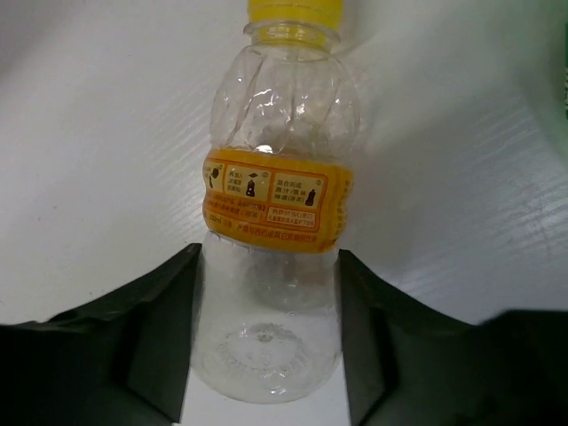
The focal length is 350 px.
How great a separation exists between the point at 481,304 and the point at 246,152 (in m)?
0.125

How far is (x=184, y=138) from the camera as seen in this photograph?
0.556ft

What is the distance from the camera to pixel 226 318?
127mm

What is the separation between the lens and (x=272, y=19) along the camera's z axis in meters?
0.115

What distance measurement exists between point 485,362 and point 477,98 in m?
0.128

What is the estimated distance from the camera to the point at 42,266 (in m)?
0.216

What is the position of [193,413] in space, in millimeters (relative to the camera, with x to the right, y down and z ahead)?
(-56, 123, 215)

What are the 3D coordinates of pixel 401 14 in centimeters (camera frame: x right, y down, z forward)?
(4.5, -7.8, 13.3)

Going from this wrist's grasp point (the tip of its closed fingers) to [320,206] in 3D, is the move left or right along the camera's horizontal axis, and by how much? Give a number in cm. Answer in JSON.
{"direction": "right", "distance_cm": 1.8}

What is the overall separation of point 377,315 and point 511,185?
0.329 feet

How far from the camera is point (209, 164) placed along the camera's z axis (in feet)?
0.385

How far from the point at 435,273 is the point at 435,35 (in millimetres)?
98

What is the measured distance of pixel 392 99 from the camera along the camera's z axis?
142 millimetres

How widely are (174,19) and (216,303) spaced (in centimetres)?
12.6

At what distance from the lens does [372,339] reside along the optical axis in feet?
0.215

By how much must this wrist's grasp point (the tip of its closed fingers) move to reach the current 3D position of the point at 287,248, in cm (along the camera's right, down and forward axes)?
(0.7, -0.6, -3.4)

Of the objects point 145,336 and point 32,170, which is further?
point 32,170

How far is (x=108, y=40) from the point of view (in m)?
0.166

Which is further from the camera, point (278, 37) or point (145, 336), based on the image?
point (278, 37)

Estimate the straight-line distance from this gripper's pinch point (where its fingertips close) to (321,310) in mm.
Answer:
34

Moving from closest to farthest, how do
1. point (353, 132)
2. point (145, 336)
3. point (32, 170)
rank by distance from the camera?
point (145, 336)
point (353, 132)
point (32, 170)

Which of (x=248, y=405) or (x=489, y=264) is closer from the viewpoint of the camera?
(x=489, y=264)

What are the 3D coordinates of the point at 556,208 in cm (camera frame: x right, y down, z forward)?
(10.8, -0.3, 13.7)

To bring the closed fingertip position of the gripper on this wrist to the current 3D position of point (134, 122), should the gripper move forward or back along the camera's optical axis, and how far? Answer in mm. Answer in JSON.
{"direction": "forward", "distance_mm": 25}

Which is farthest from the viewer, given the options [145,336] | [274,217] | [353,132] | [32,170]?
[32,170]

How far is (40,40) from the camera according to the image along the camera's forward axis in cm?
17.5

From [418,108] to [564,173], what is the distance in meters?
0.061
